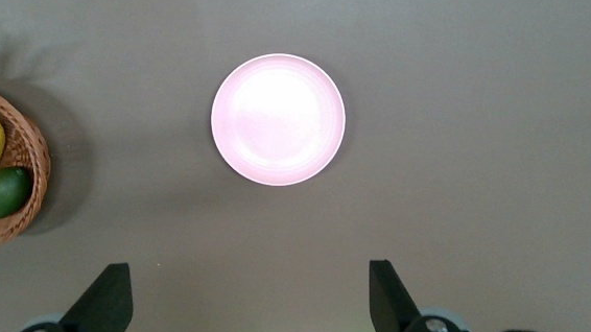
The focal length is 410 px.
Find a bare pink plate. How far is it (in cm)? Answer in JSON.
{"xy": [278, 109], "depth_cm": 61.0}
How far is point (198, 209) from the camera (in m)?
0.641
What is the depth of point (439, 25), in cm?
59.7
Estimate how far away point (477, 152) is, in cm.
63.1
